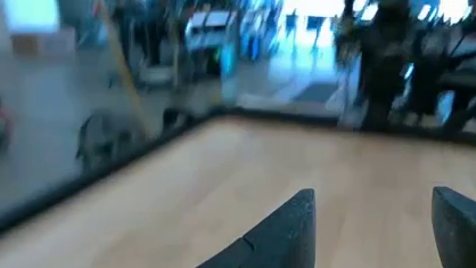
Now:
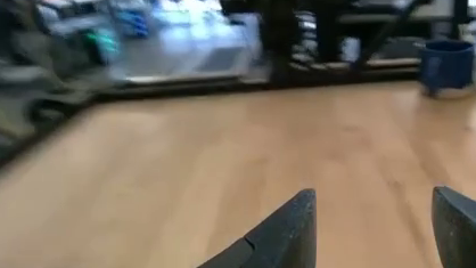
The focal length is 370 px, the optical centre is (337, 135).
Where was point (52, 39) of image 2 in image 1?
[186, 51]
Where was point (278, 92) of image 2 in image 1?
[368, 136]
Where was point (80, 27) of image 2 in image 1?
[210, 45]
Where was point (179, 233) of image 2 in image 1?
hidden
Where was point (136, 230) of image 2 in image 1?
[227, 237]
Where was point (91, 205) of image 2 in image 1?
[196, 206]
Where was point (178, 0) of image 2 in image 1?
[293, 32]
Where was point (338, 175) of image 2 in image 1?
[412, 230]
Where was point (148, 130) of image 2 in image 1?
[250, 149]
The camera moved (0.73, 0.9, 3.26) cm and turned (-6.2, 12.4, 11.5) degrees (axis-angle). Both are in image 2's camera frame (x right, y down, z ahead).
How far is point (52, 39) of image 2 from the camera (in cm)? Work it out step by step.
Match in image 1: (186, 51)
Lens distortion: small
Without the rotation = (186, 51) rotated by (6.2, -12.4, -11.5) degrees = (54, 40)
Parallax in x = 54 - 52 = 2 px, too small to triangulate
Depth by eye ≈ 341.4 cm
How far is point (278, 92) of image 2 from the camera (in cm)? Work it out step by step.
Match in image 1: (368, 136)
Lens distortion: small
Without the rotation = (368, 136) rotated by (6.2, -12.4, -11.5) degrees = (283, 98)
Parallax in y = 98 - 92 = 6 px, too small to triangulate
Depth by eye ≈ 72.4 cm
